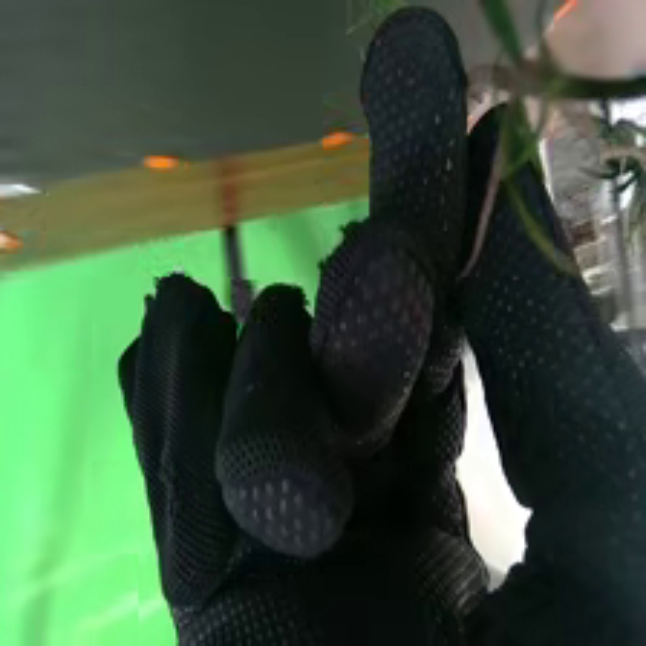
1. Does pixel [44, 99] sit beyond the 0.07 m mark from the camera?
Yep.
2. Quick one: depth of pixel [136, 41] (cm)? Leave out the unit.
16.5
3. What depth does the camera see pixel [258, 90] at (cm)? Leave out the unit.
22.4
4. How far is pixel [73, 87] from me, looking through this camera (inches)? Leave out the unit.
6.9
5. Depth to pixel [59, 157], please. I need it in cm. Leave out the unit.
21.0
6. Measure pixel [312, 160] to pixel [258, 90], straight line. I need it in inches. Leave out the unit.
4.5
